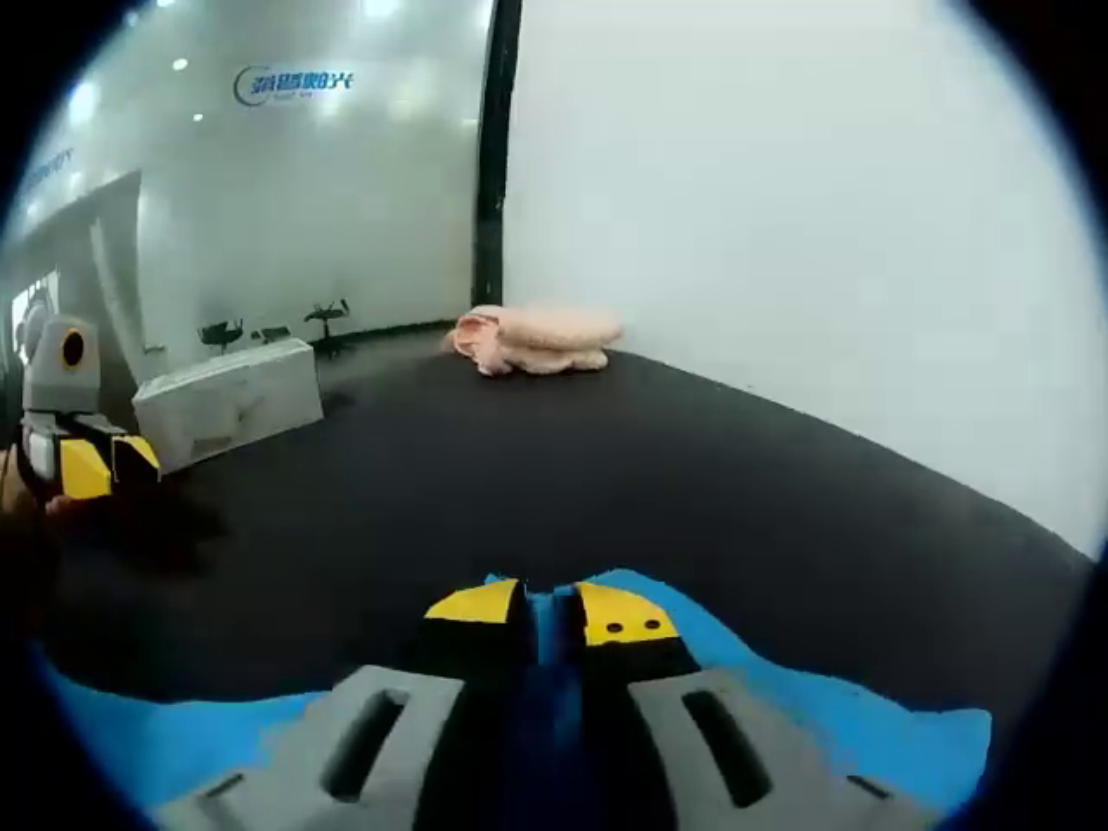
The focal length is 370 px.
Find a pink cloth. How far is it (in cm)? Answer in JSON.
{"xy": [541, 341], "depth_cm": 39.5}
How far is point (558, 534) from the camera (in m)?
0.179
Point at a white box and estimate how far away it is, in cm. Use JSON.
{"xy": [270, 385], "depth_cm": 24.0}
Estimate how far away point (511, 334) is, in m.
0.380
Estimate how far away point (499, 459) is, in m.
0.245
